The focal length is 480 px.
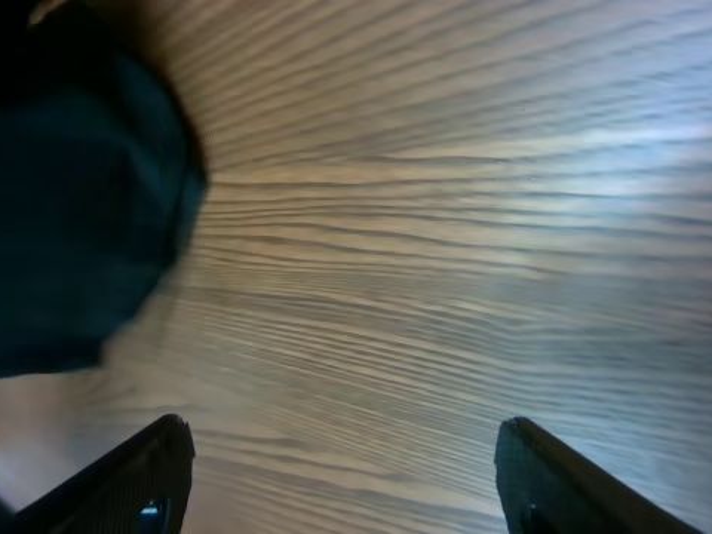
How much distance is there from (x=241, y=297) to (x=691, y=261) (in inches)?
9.06

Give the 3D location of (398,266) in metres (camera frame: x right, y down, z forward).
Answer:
(0.020, 0.000, 0.230)

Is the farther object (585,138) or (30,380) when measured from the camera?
(30,380)

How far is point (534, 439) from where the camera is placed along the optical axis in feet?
0.263

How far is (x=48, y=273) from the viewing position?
28.5 centimetres

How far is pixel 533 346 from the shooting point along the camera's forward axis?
7.88 inches

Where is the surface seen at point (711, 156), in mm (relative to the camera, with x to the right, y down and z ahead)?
(114, -35, 156)

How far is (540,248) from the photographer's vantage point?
0.191m

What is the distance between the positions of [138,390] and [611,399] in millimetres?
353

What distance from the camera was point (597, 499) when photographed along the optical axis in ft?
0.202

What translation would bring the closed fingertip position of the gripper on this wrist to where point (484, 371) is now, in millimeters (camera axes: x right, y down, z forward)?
(59, 12, 119)

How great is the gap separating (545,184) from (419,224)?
5.7 cm

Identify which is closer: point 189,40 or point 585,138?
point 585,138

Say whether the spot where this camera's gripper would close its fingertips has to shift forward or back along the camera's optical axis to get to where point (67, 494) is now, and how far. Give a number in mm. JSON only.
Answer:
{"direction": "back", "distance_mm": 34}

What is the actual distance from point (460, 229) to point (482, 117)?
1.83 inches

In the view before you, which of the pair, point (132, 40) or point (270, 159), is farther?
point (132, 40)

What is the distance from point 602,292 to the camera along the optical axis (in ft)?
0.595

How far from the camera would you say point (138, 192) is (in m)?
0.302

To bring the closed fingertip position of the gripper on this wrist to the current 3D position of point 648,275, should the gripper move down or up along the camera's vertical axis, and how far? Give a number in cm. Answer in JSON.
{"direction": "up", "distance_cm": 3.2}

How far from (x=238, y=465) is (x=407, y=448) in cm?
14.7

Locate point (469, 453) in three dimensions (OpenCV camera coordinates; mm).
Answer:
(53, 87, 226)

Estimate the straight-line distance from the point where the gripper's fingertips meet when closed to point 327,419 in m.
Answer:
0.189

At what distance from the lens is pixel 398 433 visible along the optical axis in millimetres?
248

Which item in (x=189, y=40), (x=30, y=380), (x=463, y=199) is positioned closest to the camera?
(x=463, y=199)

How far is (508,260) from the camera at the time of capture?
199 mm

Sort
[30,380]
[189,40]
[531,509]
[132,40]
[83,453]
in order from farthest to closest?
[30,380]
[83,453]
[132,40]
[189,40]
[531,509]

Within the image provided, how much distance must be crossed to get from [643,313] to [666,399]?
1.28 inches
